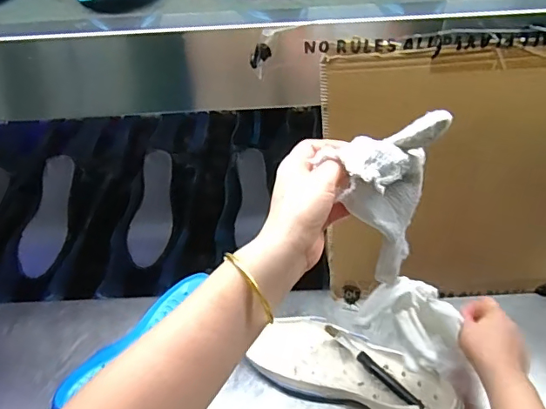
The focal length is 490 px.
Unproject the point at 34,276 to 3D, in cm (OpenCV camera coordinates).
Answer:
(-42.1, 12.6, 88.5)

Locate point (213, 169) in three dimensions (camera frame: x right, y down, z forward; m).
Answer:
(-0.143, -0.087, 1.193)

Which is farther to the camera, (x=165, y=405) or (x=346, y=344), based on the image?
(x=346, y=344)

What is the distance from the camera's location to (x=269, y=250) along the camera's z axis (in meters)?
0.35

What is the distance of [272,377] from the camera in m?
0.64

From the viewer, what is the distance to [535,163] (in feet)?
1.82

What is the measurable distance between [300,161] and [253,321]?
13.7 centimetres

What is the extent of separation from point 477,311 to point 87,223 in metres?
0.73

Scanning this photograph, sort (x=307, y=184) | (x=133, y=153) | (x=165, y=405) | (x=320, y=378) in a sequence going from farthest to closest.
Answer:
(x=133, y=153), (x=320, y=378), (x=307, y=184), (x=165, y=405)

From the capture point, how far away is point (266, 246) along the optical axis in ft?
1.15

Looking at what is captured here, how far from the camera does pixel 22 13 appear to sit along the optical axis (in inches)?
22.20

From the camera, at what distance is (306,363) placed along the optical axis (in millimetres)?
644

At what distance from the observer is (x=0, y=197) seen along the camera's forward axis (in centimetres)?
98.0

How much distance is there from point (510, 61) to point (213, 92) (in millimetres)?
564

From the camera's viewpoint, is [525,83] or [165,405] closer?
[165,405]

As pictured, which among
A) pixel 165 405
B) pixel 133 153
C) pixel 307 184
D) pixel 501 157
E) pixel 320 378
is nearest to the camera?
pixel 165 405

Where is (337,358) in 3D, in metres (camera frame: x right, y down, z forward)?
(0.086, 0.203, 0.648)

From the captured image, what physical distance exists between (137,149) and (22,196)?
0.28 m

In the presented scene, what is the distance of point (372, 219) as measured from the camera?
15.84 inches

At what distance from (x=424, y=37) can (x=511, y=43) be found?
8.7 centimetres

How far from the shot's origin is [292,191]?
1.233 feet

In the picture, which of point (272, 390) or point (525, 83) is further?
point (272, 390)

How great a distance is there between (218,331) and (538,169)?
0.43m
